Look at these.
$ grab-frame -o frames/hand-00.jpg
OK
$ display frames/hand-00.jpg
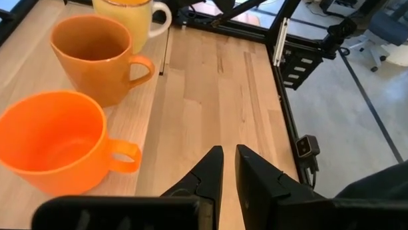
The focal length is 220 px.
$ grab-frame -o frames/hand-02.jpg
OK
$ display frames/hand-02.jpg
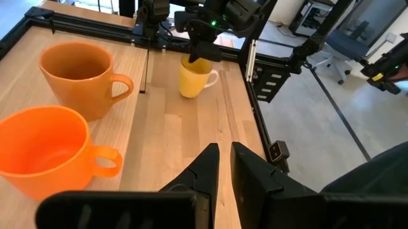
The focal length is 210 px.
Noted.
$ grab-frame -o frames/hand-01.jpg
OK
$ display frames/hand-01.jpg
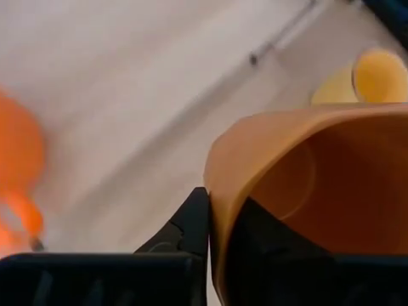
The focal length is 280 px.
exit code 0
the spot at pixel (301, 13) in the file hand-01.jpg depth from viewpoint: 47.7 cm
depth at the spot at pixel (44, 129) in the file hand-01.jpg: 35.2 cm
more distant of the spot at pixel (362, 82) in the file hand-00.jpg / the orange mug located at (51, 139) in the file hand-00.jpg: the spot at pixel (362, 82) in the file hand-00.jpg
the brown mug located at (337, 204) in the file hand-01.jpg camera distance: 15.2 cm
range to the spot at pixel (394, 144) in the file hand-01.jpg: 11.8 cm
